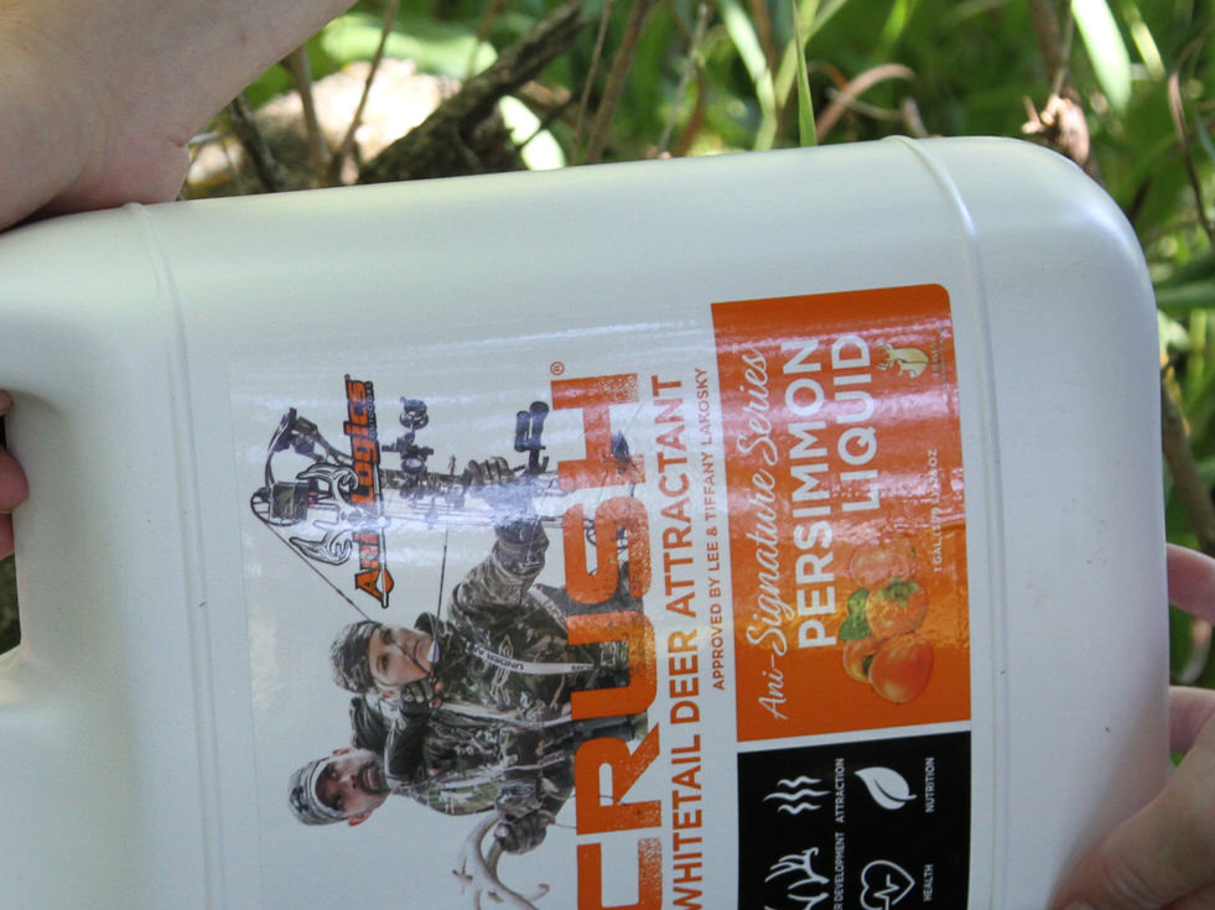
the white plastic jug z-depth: 617 mm
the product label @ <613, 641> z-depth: 620 mm
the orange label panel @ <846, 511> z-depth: 624 mm
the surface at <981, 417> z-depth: 629 mm
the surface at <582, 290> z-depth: 619 mm
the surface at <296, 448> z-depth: 610 mm
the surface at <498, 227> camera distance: 627 mm
